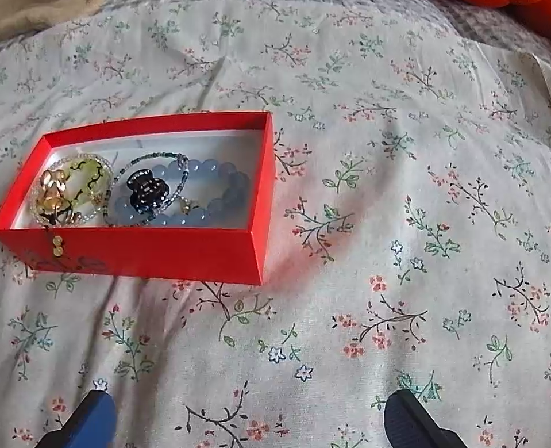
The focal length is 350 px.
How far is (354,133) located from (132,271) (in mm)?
206

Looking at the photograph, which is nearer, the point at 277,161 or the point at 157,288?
the point at 157,288

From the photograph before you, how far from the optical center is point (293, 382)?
17.4 centimetres

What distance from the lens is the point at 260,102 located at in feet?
1.025

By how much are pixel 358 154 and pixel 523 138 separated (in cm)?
21.5

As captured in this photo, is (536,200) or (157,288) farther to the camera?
(536,200)

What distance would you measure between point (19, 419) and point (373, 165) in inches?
12.15

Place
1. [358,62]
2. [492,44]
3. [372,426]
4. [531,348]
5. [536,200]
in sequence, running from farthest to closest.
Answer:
[492,44] → [358,62] → [536,200] → [531,348] → [372,426]

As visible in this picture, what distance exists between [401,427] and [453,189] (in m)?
0.220

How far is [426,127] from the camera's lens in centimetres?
29.8

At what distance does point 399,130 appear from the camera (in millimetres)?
292

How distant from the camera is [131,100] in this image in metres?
0.345

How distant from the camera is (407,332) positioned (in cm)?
19.1

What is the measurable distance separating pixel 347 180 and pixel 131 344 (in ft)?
0.617

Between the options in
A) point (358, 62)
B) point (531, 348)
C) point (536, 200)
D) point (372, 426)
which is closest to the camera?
point (372, 426)

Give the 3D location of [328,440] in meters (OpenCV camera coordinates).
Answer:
(0.029, 0.107, 0.152)

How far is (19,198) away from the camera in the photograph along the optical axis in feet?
0.679

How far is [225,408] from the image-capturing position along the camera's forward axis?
0.539 ft

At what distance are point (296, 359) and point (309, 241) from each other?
0.255 ft

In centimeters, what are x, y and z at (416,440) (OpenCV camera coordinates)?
(4.0, 5.7, 7.8)

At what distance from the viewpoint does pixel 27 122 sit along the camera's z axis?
33.7 cm

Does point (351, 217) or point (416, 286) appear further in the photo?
point (351, 217)

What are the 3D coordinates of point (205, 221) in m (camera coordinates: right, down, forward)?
(-0.037, -0.002, 0.187)
